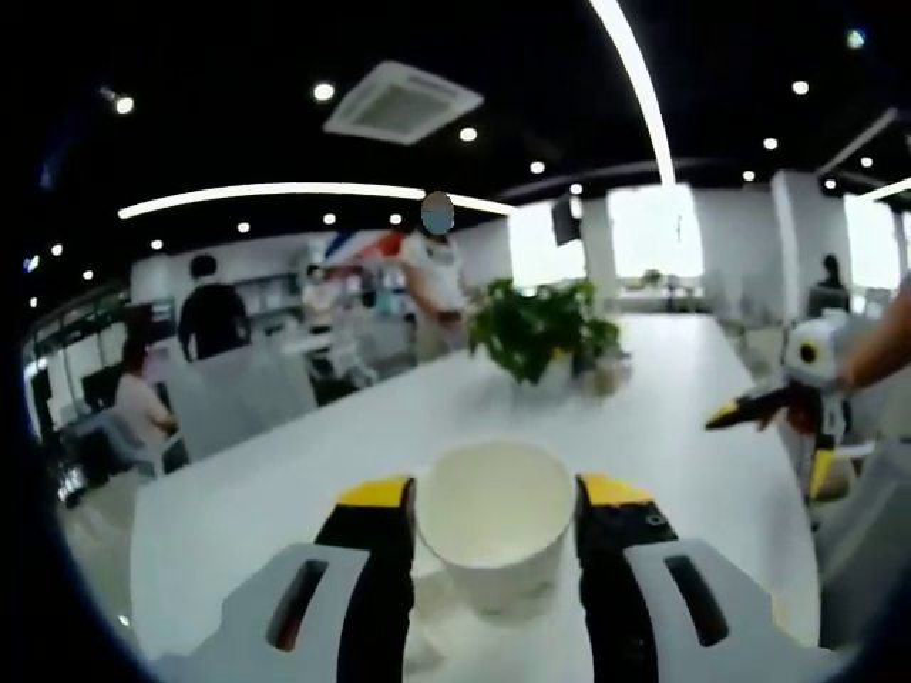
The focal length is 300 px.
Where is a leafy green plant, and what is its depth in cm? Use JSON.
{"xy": [527, 333], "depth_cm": 67.0}
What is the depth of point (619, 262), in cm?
486.1
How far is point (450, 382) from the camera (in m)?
0.99
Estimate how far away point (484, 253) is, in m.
6.38
